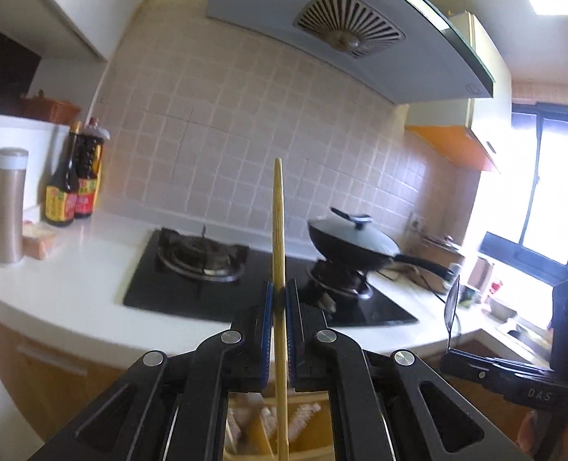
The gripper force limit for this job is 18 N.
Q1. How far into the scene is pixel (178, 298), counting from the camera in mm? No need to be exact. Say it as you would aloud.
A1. Four hundred seven millimetres.

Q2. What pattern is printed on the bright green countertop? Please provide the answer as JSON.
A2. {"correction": "The countertop is white, not bright green, and no printed pattern is plainly visible on it."}

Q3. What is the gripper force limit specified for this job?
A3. The specified gripper force limit is 18 N.

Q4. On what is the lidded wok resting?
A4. The lidded wok is resting on the right burner of the black gas stove.

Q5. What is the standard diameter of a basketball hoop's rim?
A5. 18 inches (about 46 cm)

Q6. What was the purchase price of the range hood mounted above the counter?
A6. The price of the range hood cannot be determined from the photo.

